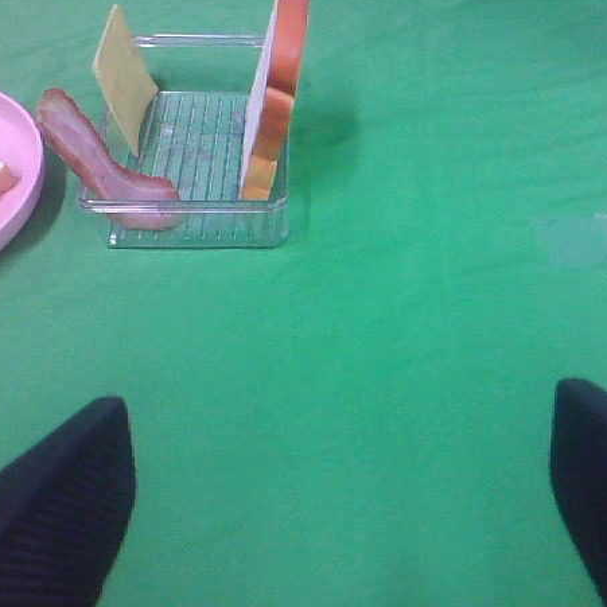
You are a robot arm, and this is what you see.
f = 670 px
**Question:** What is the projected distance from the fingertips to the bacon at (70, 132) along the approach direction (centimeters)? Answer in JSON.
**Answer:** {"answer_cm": 32.9}

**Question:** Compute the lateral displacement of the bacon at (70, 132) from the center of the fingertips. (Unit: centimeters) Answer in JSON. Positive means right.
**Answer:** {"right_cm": -15.8}

